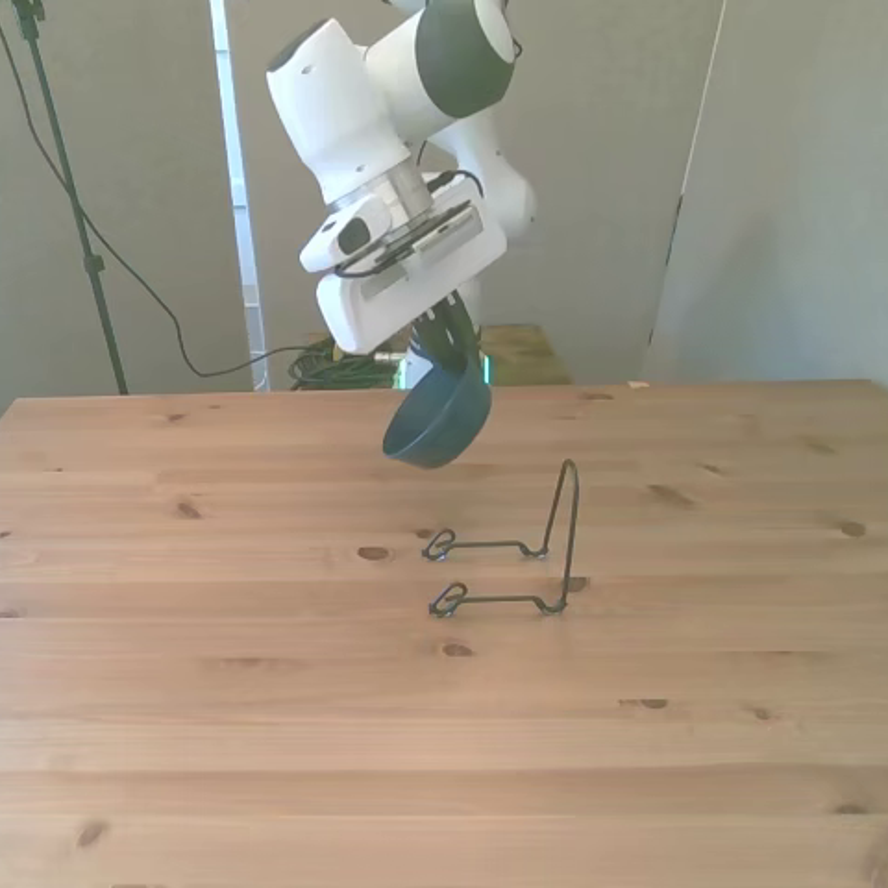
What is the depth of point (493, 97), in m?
0.627
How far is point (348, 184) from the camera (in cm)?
61.9
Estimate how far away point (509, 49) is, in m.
0.617
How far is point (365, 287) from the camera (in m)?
0.647
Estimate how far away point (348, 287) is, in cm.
63.3
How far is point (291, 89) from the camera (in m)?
0.596
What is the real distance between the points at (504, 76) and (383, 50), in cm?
10.8
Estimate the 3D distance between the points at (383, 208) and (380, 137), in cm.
5.7
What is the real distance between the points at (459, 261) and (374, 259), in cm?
9.7
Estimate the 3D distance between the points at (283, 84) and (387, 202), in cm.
12.7
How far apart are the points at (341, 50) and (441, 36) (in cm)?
8.2
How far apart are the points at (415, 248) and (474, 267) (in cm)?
6.6
